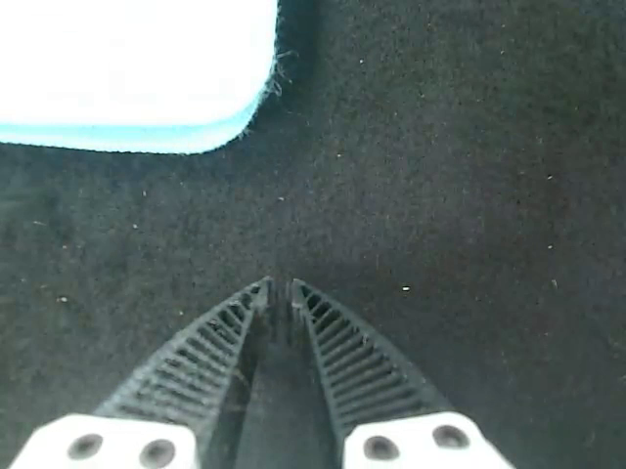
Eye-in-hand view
### Please tell me the depth of the spot at pixel (272,230) as seen from the camera.
6.1 inches.

### The spot at pixel (345,40) to the spot at pixel (272,230), how far?
2.9 inches.

### Tell me how far into the scene the spot at pixel (272,82) sits, measured from the camera.
6.2 inches.

### Depth to the spot at pixel (428,237), please.
6.1 inches.

### What depth does the camera see the spot at pixel (22,82) at?
5.9 inches.

### I'd like the distance from the camera to the spot at pixel (58,261).
6.0 inches.

### At what distance from the camera does the spot at pixel (182,30) appear?
6.1 inches.

